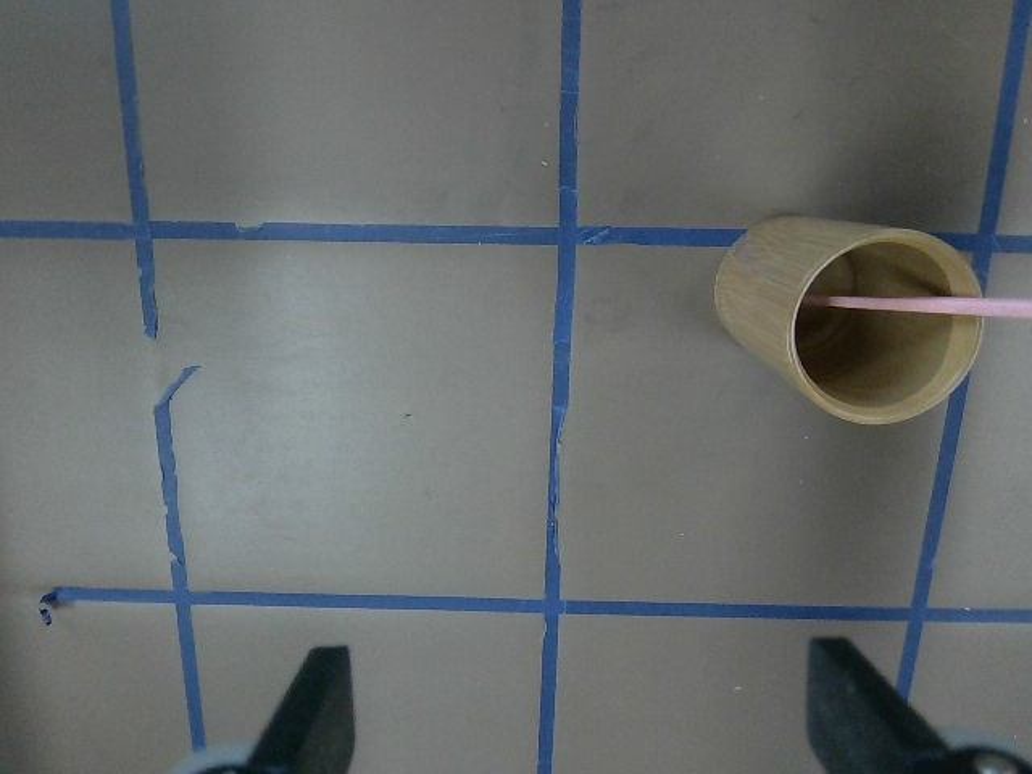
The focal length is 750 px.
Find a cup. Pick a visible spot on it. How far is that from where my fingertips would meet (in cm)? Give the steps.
Where the fingertips would meet: pixel (574, 657), depth ≈ 16.0 cm
Cup: pixel (868, 366), depth ≈ 36.9 cm
Forward = object depth - fingertip depth = 36.9 - 16.0 = 20.9 cm
Right of the fingertips ≈ 16.0 cm
Down from the fingertips ≈ -6.8 cm
Distance = √(forward² + right² + down²) = √(20.9² + 16.0² + (-6.8)²) = 27.2 cm
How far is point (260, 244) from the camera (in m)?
0.434
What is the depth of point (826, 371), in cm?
39.2
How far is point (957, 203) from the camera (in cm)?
41.8
